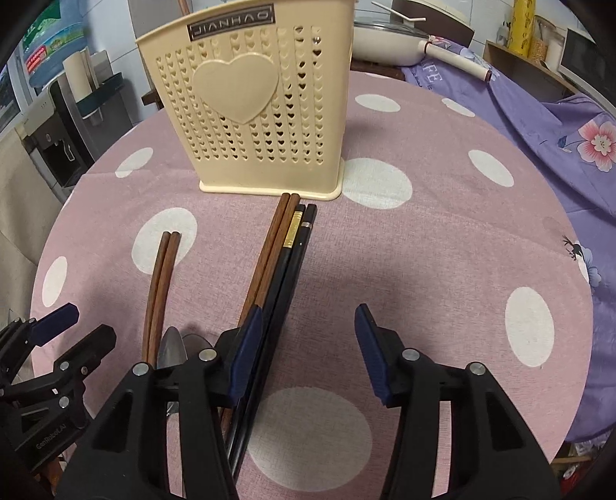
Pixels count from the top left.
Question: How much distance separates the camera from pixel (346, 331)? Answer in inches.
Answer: Maybe 5.3 in.

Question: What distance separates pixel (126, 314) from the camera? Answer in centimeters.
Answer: Somewhere near 14.0 cm.

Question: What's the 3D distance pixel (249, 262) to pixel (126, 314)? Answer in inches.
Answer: approx 4.4 in

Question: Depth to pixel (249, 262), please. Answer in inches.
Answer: Roughly 6.4 in from the viewpoint.

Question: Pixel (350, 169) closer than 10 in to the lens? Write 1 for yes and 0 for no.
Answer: 1

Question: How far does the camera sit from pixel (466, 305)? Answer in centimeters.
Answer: Roughly 13.5 cm.

